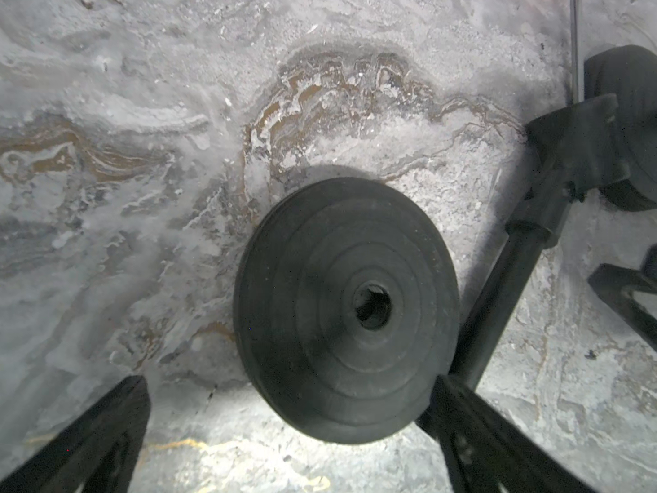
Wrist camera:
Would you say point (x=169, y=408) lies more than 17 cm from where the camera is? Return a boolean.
false

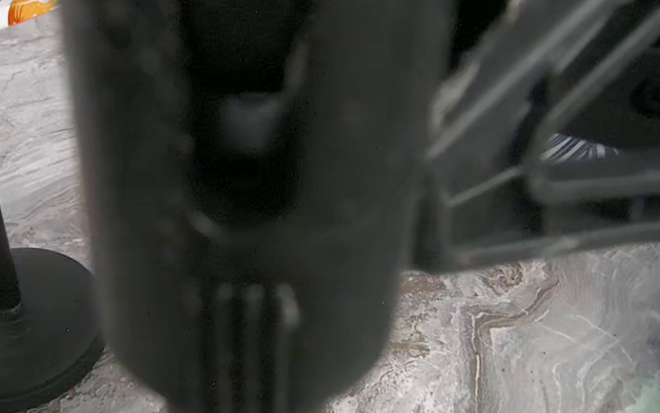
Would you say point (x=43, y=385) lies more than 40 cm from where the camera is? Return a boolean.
false

